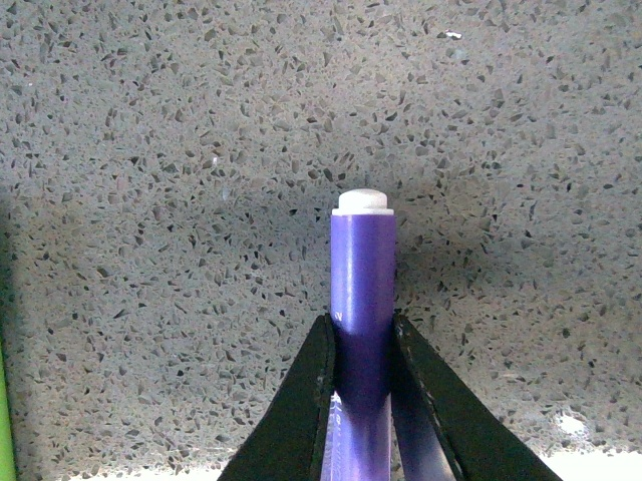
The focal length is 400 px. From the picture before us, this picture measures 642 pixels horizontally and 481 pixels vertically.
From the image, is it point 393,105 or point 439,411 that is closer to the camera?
point 439,411

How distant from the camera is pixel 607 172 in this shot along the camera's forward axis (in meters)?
0.102

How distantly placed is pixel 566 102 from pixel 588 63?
1.1 centimetres

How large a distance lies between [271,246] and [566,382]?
8.8 centimetres

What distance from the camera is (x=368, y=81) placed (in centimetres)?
10.4

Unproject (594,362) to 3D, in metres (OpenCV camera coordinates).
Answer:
(0.074, 0.031, 0.106)

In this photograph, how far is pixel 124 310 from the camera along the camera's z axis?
0.114 m

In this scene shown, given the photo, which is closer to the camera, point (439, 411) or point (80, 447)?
point (439, 411)

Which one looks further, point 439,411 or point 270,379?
point 270,379

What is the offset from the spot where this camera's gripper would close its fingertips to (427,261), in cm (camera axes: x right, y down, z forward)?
(2.0, -1.7, 0.5)

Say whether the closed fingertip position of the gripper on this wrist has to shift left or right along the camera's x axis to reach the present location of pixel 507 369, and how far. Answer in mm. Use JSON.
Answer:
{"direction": "right", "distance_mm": 41}

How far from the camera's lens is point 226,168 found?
10.7cm

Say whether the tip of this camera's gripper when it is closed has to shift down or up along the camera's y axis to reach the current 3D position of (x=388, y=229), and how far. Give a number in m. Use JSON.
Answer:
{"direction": "up", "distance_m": 0.025}

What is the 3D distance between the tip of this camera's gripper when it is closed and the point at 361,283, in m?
0.018

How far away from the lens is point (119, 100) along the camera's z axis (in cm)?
10.8

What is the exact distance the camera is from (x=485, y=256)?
0.105m

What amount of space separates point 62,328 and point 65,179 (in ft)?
0.140

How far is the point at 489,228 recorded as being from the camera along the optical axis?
10.4 cm

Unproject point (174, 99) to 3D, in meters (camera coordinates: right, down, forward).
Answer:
(-0.039, -0.039, 0.107)

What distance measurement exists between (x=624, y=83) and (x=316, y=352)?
102 millimetres

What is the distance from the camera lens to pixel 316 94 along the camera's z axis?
10.5 cm

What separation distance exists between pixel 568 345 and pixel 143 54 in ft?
0.453

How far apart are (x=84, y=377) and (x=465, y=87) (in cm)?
13.3

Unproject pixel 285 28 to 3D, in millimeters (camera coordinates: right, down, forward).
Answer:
(-9, -57, 105)

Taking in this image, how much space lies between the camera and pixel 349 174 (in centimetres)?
10.5
